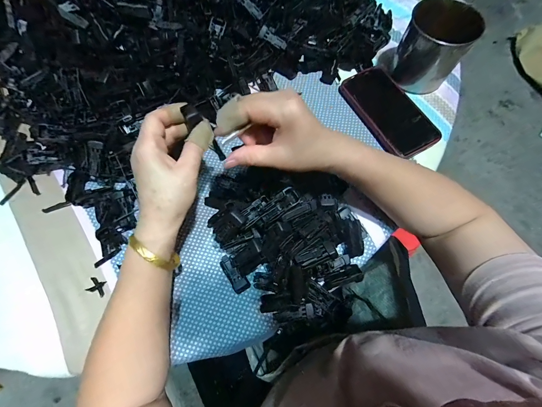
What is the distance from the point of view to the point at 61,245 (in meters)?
0.35

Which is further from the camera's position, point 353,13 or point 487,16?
point 487,16

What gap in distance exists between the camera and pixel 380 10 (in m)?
0.47

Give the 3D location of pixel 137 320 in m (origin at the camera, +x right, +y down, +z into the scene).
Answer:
(-0.133, 0.117, 0.257)

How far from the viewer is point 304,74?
432 millimetres

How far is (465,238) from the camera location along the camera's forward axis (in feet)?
0.94

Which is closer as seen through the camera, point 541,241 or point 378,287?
point 378,287

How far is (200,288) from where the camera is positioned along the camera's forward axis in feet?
1.07

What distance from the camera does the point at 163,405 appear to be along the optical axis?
272mm

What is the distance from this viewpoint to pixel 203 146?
0.848ft

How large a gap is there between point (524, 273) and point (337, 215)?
0.577ft

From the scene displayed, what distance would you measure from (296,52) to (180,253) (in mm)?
351

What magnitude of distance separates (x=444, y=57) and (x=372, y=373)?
0.42 metres

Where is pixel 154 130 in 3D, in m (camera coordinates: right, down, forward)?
(-0.108, -0.068, 0.240)

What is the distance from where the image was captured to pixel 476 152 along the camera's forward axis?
4.239ft

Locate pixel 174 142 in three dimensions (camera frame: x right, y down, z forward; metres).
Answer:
(-0.103, -0.064, 0.275)

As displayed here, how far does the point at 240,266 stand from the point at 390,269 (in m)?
0.31

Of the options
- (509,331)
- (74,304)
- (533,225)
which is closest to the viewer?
(509,331)

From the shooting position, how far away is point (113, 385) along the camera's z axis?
9.71 inches

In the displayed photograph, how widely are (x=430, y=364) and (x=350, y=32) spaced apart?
1.506ft

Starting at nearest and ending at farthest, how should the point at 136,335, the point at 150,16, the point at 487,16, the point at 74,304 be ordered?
the point at 136,335 → the point at 74,304 → the point at 150,16 → the point at 487,16

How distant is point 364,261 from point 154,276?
250 mm

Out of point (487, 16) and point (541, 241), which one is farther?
point (487, 16)
